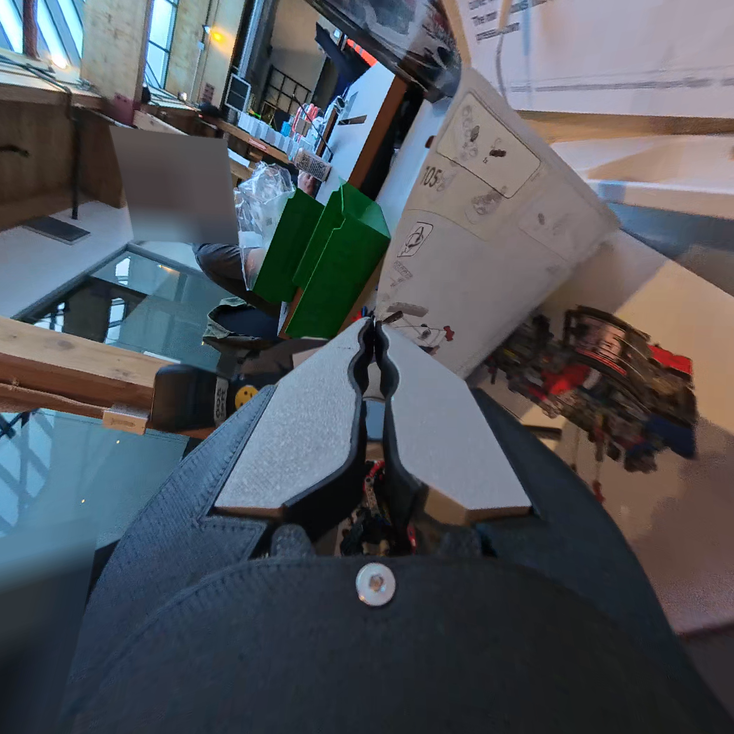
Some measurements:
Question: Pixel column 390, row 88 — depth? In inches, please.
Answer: About 25.6 inches

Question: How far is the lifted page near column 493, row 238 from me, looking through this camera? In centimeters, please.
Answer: About 14.7 centimeters

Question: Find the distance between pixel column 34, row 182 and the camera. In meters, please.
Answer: About 3.897 meters

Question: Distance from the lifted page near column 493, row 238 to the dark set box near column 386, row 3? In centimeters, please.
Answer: About 38.4 centimeters

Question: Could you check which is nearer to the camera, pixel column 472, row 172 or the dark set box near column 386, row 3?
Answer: Pixel column 472, row 172

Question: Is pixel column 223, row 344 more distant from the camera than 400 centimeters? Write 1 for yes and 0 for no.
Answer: 0

